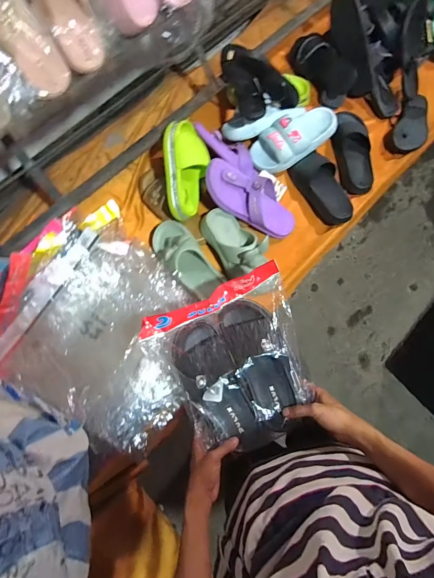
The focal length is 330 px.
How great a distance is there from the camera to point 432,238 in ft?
5.254

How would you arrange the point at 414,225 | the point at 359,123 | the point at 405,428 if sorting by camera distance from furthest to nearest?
1. the point at 414,225
2. the point at 405,428
3. the point at 359,123

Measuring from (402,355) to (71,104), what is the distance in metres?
1.580

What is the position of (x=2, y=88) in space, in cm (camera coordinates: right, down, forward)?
(-31.8, -29.9, 49.0)

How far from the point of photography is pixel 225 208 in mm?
805

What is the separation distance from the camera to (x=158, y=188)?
82.2 centimetres

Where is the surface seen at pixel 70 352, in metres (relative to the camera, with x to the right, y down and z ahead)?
(-0.325, 0.141, 0.728)

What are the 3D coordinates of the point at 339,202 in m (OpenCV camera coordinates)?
(0.311, -0.219, 0.839)

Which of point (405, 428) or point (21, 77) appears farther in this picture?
point (405, 428)

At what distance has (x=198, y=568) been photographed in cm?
46.3

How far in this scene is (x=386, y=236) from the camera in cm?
159.0

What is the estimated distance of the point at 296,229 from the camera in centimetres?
86.7

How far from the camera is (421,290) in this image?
1538 mm

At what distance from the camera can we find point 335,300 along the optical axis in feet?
4.944

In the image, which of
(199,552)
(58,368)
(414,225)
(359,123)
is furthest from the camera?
(414,225)

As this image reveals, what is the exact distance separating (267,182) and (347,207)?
0.709 feet

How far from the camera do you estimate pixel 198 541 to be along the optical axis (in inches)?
19.09

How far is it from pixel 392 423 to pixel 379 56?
4.361 feet

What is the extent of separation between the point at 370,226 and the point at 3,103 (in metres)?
1.528

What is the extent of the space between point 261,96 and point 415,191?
1.258 meters

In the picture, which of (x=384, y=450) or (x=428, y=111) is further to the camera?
(x=428, y=111)

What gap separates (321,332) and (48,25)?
4.478 ft

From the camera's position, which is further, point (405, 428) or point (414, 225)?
point (414, 225)
